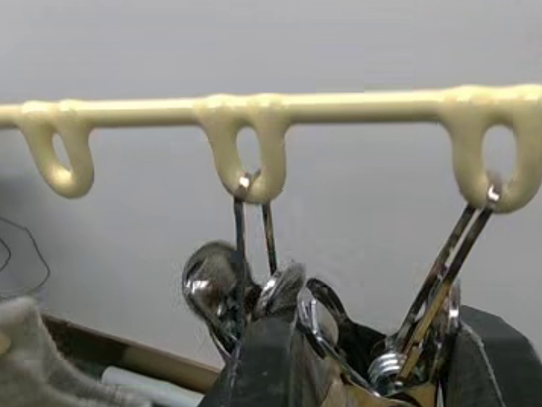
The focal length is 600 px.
Q1. How far do you reckon the spot at pixel (422, 315) is from the spot at pixel (390, 391)?
(A) 2.9 centimetres
(B) 1.3 centimetres
A1. (B)

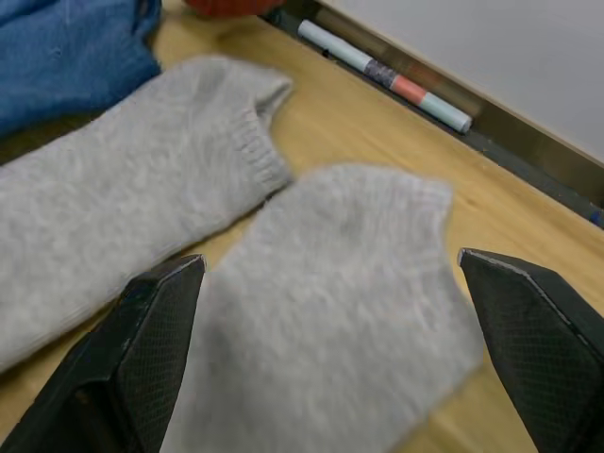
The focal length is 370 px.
Q2. How far do you reckon the spot at pixel (146, 404) is from the spot at pixel (434, 140)?
(A) 32.6 centimetres
(B) 15.8 centimetres
A2. (B)

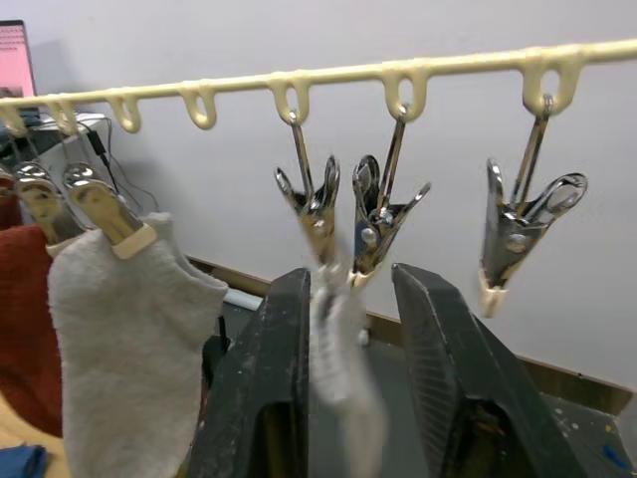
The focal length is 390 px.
Q3. How far do you reckon the spot at pixel (23, 34) is from the spot at pixel (444, 302)?
(A) 67.9 centimetres
(B) 132.0 centimetres
(C) 34.9 centimetres
(D) 17.9 centimetres
A3. (B)

